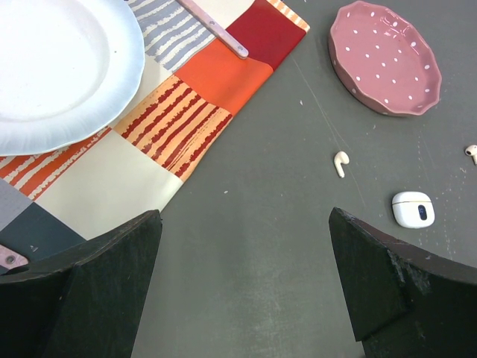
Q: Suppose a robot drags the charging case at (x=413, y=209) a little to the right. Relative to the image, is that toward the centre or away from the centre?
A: away from the centre
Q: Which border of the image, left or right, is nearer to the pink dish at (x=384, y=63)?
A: right
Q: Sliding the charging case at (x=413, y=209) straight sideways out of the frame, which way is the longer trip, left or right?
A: left
